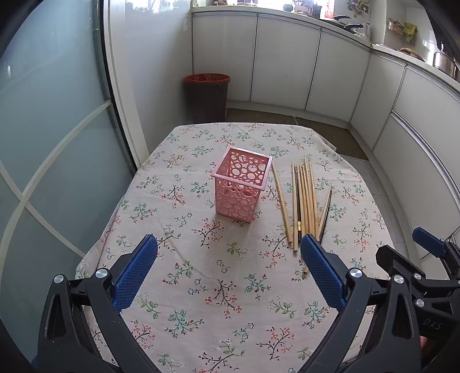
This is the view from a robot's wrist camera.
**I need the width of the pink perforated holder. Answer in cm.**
Approx. 7.0 centimeters.

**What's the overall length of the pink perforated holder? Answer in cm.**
Approx. 11.8 centimeters.

